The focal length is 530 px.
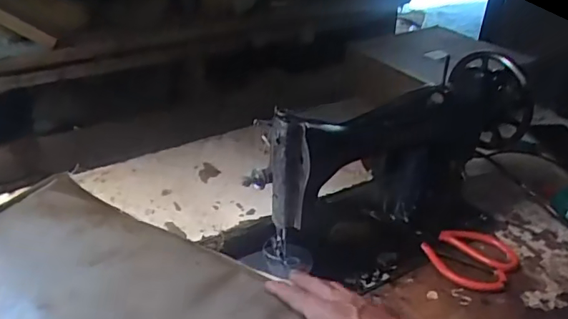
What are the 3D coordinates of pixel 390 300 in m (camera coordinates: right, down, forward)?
(0.120, 0.159, 0.599)

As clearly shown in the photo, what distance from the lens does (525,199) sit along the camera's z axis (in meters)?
0.76

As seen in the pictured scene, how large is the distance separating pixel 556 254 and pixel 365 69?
62.4cm

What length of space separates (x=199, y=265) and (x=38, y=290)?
16.6 cm

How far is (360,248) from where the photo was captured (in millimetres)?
676

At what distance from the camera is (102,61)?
853 mm

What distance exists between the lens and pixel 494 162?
0.86 metres

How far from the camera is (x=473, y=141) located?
68.5 cm

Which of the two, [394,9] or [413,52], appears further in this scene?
[394,9]

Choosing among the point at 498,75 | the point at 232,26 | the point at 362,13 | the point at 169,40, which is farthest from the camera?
the point at 362,13

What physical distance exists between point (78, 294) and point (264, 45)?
0.70m

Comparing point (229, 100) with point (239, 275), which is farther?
point (229, 100)

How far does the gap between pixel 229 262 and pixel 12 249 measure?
24.4 centimetres

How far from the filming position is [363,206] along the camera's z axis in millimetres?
757

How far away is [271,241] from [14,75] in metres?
0.45

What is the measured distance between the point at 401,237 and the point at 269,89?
52.6cm

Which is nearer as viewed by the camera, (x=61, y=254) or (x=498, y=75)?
(x=61, y=254)

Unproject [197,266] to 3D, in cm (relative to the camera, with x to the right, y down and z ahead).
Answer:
(-9.6, 11.9, 58.8)

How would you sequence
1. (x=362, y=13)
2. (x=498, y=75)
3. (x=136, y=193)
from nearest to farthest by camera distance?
1. (x=498, y=75)
2. (x=136, y=193)
3. (x=362, y=13)

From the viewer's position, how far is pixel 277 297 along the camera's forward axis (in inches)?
21.53

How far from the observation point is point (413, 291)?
61.0 cm

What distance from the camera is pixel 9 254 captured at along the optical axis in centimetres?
59.0

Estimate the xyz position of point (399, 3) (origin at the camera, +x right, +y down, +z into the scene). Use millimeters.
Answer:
(299, -404, 1366)
